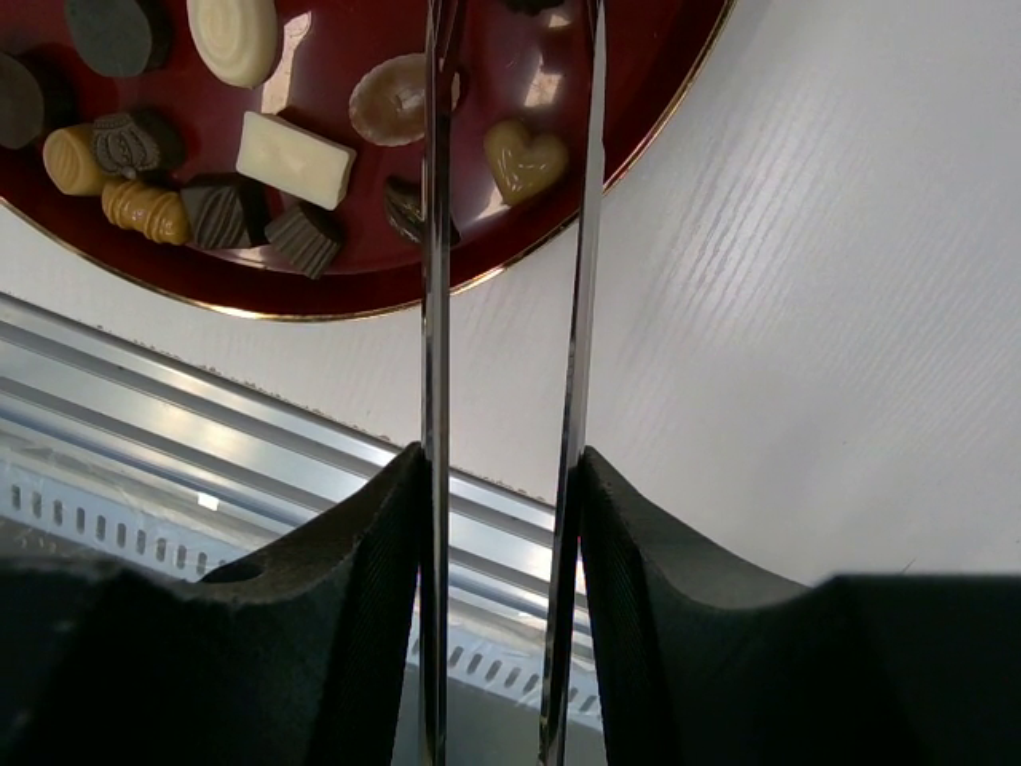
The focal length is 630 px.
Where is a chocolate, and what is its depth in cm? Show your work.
Position in the image: (303, 235)
Opposite edges: (282, 214), (333, 258)
Apparent size = √((333 − 282)² + (258 − 214)²) = 67 px
True size ≈ 2.3 cm
Distance from the camera = focal length × true size / apparent size = 630 × 2.3 / 67 = 21.6 cm
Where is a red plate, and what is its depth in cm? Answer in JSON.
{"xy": [522, 64], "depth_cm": 20.3}
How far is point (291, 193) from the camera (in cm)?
21.4
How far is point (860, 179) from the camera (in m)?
0.210
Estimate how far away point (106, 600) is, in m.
0.034
